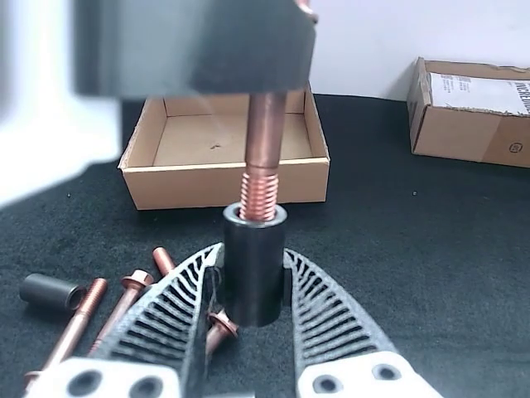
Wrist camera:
Q: What is the longest dimension of the dark sleeve seen at (49, 290)?
A: 38 mm.
Q: How wide should I open the fingers to get around the dark sleeve seen at (49, 290)?
A: 20 mm.
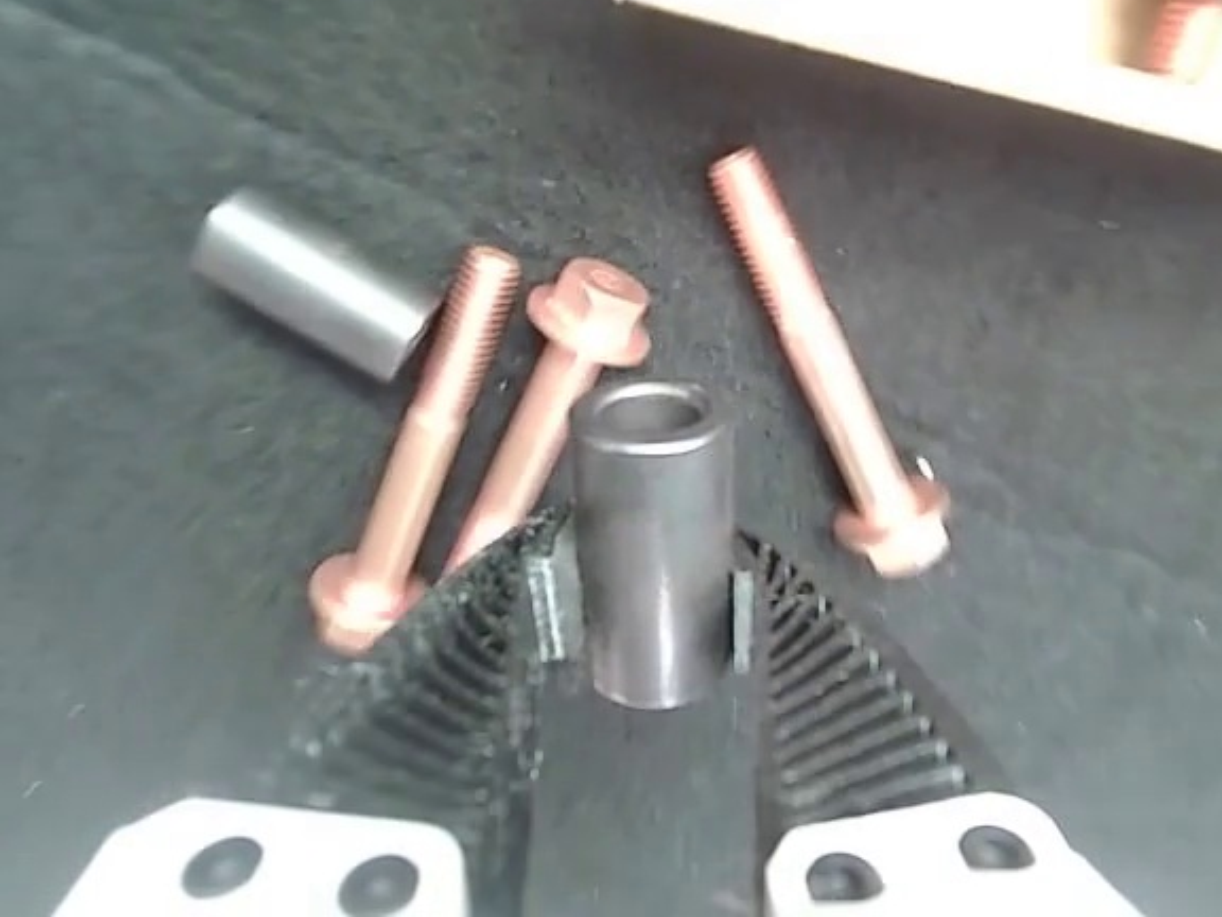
Q: What is the longest dimension of the loose sleeve seen at (308, 281)?
A: 38 mm.
Q: How wide should I open the fingers to get around the dark steel sleeve seen at (648, 538)?
A: 20 mm.
